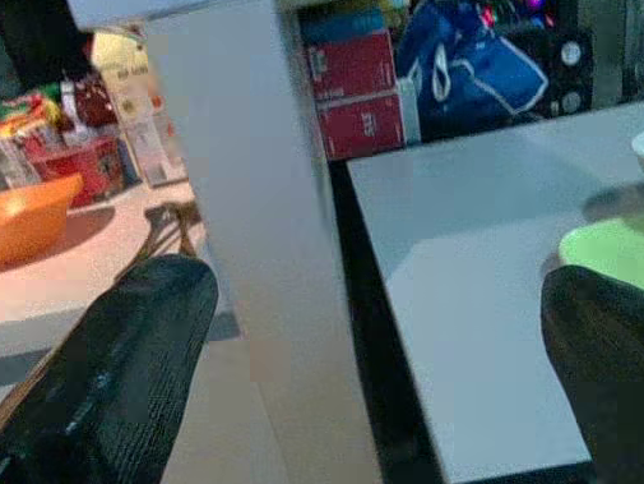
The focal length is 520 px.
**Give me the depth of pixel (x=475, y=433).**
0.329 m.

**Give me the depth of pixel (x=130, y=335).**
0.071 m.

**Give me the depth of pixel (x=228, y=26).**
0.344 m.

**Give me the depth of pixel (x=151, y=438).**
0.075 m.

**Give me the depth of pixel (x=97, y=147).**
0.749 m.

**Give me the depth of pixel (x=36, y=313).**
0.463 m.

